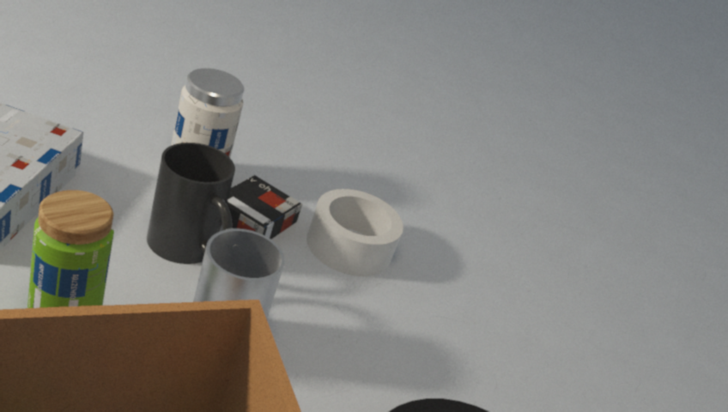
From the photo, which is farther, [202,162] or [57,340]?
[202,162]

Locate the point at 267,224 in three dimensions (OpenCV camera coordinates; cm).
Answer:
(-10.8, 2.1, 88.1)

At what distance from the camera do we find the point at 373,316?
0.85 metres

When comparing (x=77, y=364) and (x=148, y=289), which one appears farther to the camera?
(x=148, y=289)

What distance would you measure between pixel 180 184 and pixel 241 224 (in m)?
0.13

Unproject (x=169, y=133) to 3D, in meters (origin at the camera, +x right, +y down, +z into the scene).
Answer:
(-0.254, -0.095, 1.027)

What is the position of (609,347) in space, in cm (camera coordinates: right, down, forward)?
(29.2, 16.8, 93.4)

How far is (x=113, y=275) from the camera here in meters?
0.78

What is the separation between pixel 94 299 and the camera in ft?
2.21

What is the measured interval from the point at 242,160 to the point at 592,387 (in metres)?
0.51

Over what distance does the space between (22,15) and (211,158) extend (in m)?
0.53

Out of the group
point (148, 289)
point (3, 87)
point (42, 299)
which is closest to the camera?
point (42, 299)

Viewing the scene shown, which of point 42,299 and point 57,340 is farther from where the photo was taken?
point 42,299

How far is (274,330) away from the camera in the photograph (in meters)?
0.79

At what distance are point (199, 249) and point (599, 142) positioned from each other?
86.8 cm

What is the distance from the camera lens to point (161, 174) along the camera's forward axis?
2.581 feet

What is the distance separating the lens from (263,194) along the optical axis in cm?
92.6

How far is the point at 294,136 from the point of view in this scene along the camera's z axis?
1.12 m

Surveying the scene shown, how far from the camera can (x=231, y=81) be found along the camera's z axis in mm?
904

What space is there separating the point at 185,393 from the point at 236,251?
18.1cm

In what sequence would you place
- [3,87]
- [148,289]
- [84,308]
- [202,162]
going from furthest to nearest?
[3,87], [202,162], [148,289], [84,308]

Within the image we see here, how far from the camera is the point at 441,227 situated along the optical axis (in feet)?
3.41

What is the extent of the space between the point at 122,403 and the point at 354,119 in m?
0.72
